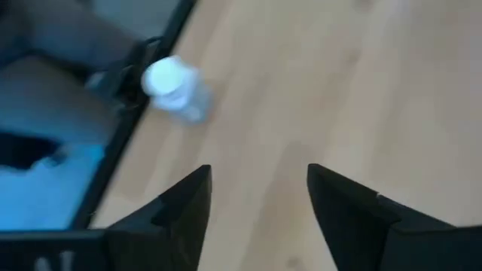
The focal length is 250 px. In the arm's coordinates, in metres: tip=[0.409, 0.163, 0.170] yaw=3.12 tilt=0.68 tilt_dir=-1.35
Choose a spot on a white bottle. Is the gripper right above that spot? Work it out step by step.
White bottle: at (175, 86)
Going straight down, the gripper lands at: (279, 197)
Offset right in the image ≈ -0.093 m
Offset up in the image ≈ 0.100 m
Image right, in the arm's axes = (cos(yaw), sin(yaw)) = (cos(3.12), sin(3.12)) = (-1.000, 0.022)
Image up, in the arm's axes = (-sin(yaw), cos(yaw)) = (-0.022, -1.000)
Move = offset right * image right + offset up * image up = -0.093 * (-1.000, 0.022) + 0.100 * (-0.022, -1.000) = (0.091, -0.102) m
Goal = tip + move = (0.409, 0.163) + (0.091, -0.102) = (0.500, 0.061) m
Distance to move = sqrt(0.091^2 + (-0.102)^2) = 0.137 m
Lined up (within 0.02 m)? 0.137 >= 0.02, so no
